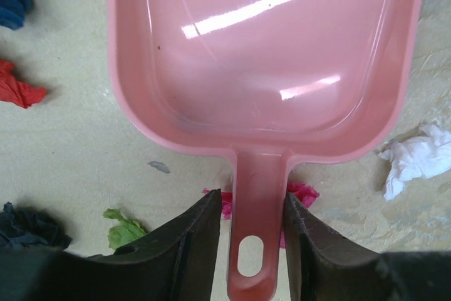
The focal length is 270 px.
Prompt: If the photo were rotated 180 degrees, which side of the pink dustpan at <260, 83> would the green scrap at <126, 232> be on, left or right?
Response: right

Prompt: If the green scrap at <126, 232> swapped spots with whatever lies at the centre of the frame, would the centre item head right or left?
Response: left

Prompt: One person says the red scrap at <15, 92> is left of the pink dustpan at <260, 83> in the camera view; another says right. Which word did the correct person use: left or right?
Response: left

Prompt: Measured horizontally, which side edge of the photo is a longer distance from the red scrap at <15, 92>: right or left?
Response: right

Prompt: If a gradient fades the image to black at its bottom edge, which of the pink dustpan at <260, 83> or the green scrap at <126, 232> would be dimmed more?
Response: the green scrap

